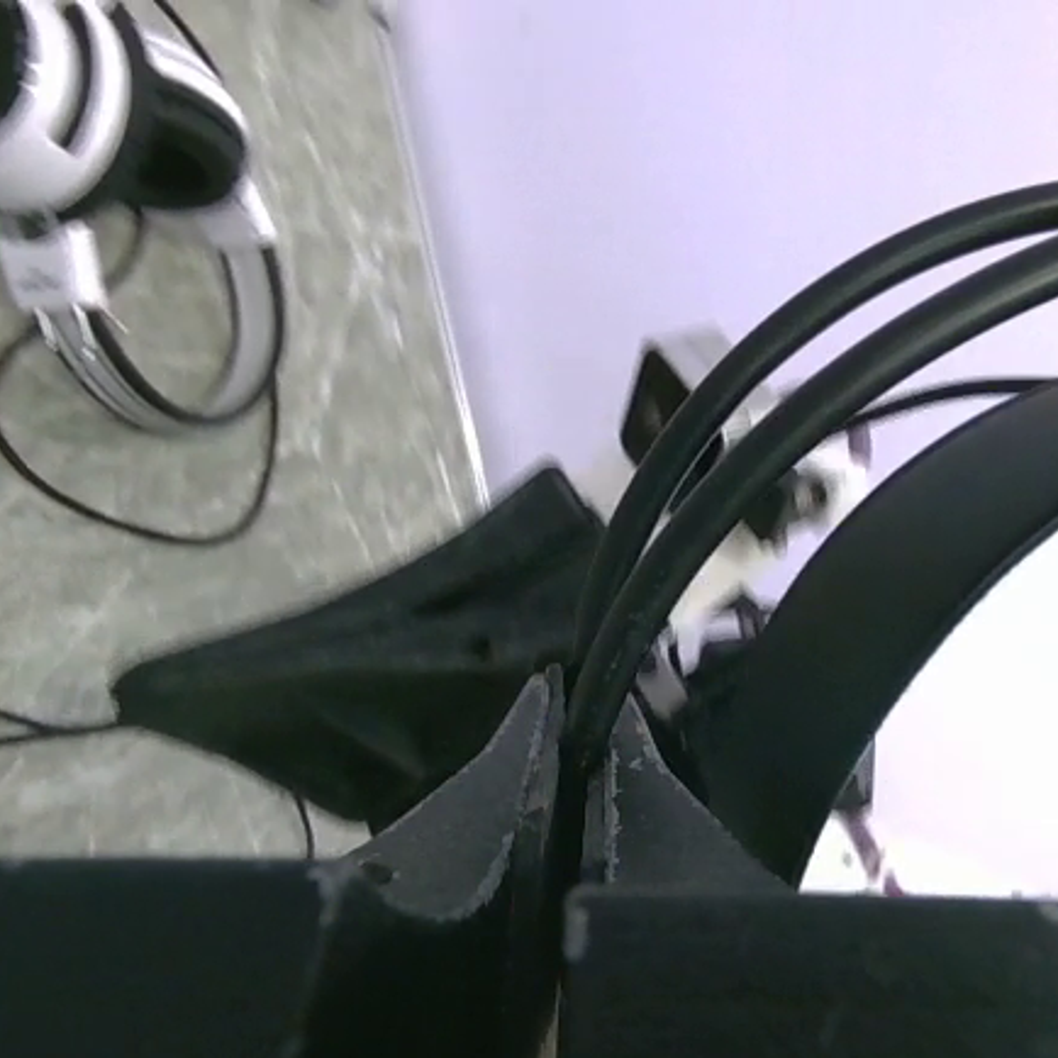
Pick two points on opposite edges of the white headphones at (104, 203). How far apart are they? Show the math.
True span ≈ 13.0 cm
Endpoints: (1, 260), (245, 128)
Span in pixels = √((245 - 1)² + (260 - 128)²) = 277 px
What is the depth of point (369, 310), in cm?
70.1
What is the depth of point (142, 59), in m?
0.41
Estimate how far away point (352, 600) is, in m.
0.24
